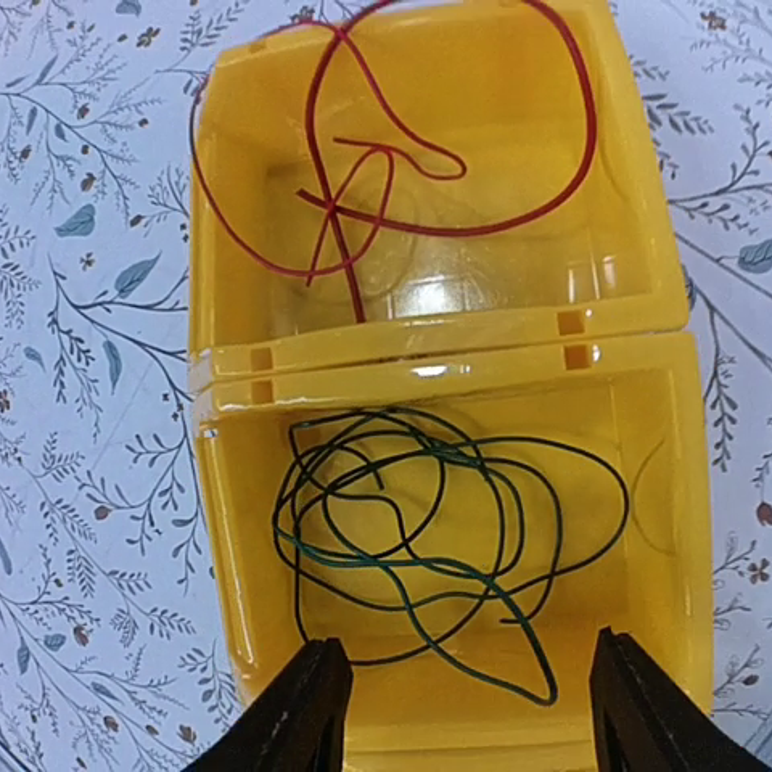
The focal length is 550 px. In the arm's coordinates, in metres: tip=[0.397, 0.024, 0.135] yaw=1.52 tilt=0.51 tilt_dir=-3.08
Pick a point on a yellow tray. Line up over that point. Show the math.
Yellow tray: at (427, 703)
Spot straight below the gripper: (484, 531)
Offset right in the image ~ -0.017 m
Offset up in the image ~ -0.044 m
Image right, in the arm's axes = (cos(yaw), sin(yaw)) = (cos(1.52), sin(1.52)) = (0.051, 0.999)
Image up, in the arm's axes = (-sin(yaw), cos(yaw)) = (-0.999, 0.051)
Move = offset right * image right + offset up * image up = -0.017 * (0.051, 0.999) + (-0.044) * (-0.999, 0.051) = (0.043, -0.019) m
Goal = tip + move = (0.397, 0.024) + (0.043, -0.019) = (0.440, 0.005) m
Length of the move = sqrt(0.043**2 + (-0.019)**2) = 0.047 m
Lined up before the move (within 0.02 m)? 0.047 >= 0.02, so no
